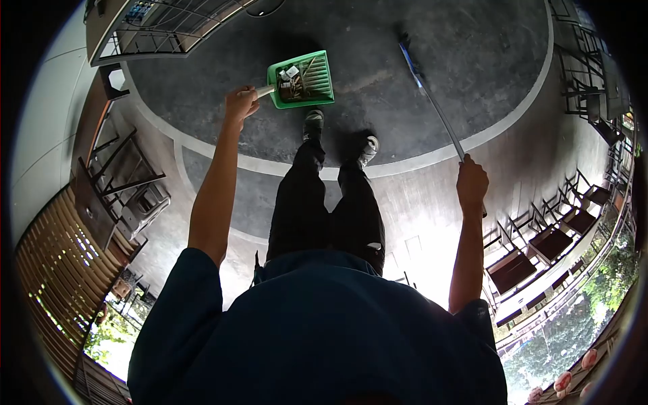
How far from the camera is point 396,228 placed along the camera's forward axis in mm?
1917

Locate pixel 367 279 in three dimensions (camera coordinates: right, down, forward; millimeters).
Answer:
(61, 120, 313)

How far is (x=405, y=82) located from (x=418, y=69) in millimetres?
117

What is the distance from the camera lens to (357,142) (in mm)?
1125

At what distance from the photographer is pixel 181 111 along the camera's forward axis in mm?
1047

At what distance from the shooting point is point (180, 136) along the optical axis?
1.196m

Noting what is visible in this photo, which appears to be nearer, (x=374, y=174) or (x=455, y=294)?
(x=455, y=294)

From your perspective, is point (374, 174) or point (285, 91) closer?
point (285, 91)

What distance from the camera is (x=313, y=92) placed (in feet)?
3.290

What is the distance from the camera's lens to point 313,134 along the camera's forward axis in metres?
1.105

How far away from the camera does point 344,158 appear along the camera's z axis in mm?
1142

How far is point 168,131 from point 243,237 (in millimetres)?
1207

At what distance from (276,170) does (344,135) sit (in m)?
0.473

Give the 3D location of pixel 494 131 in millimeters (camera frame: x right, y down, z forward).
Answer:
(1155, -504, 1048)

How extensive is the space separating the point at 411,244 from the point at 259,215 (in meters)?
1.530

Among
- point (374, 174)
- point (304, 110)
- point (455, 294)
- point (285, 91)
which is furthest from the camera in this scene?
point (374, 174)

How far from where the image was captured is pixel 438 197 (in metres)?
1.727

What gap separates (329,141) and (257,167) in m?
0.499

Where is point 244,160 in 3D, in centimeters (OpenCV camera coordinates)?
(-55.3, -28.4, 126.2)

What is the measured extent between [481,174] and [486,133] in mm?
1129

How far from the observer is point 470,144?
1.099 m

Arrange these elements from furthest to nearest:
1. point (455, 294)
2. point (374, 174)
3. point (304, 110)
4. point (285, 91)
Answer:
point (374, 174) → point (304, 110) → point (285, 91) → point (455, 294)
